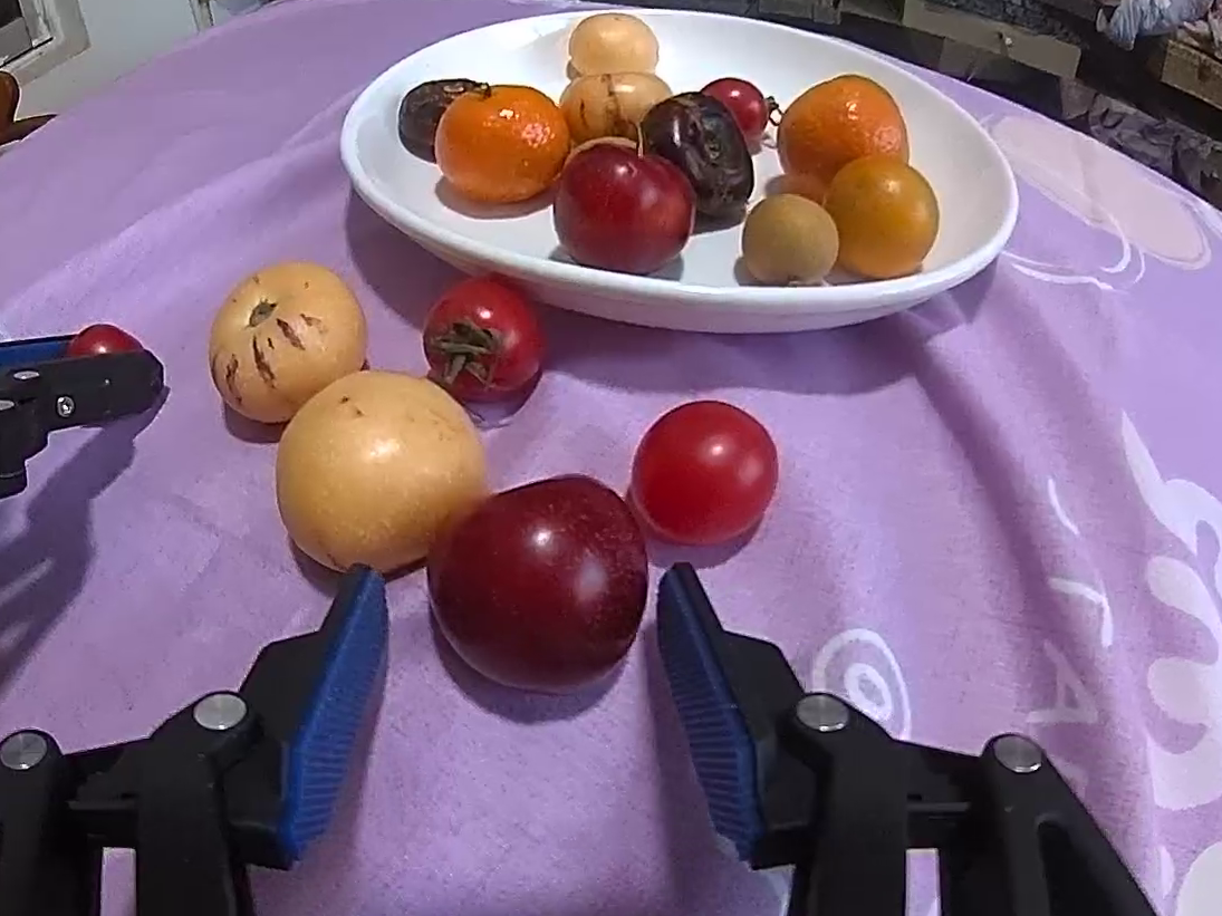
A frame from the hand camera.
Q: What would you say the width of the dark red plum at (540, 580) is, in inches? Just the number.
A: 1.6
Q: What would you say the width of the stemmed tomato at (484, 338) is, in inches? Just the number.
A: 1.2
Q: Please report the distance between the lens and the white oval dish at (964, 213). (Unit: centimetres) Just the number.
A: 19.8
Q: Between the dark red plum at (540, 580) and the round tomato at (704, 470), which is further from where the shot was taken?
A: round tomato
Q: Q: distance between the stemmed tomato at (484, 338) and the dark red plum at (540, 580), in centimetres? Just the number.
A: 6.8
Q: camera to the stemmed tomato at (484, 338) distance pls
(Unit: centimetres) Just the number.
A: 16.1
